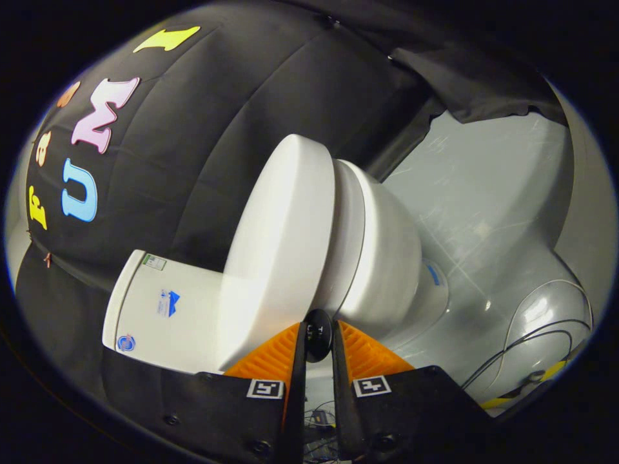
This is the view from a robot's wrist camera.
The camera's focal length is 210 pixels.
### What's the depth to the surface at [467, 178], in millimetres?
approximately 469 mm

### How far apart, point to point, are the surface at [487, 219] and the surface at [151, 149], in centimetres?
approximately 102.6 cm

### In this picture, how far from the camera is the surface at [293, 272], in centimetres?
approximately 13.2 cm

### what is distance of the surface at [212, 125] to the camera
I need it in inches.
approximately 21.3 in

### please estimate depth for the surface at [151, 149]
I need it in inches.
approximately 20.5 in

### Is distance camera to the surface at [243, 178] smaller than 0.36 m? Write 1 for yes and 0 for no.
0

